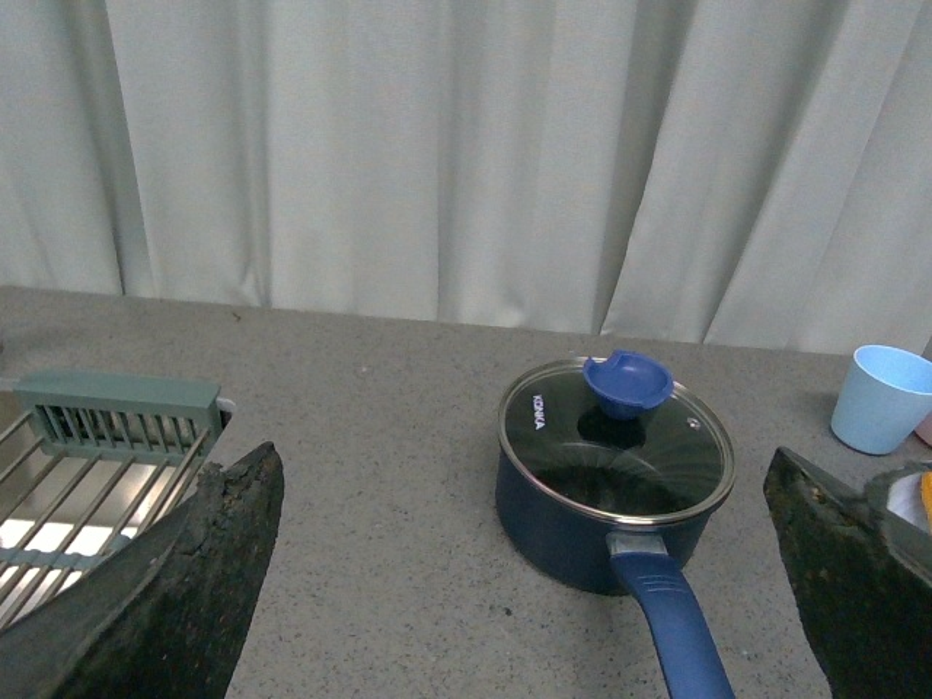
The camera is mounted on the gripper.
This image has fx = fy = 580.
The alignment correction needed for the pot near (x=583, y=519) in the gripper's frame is 6 centimetres right and 20 centimetres down.
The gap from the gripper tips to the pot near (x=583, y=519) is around 28 centimetres.
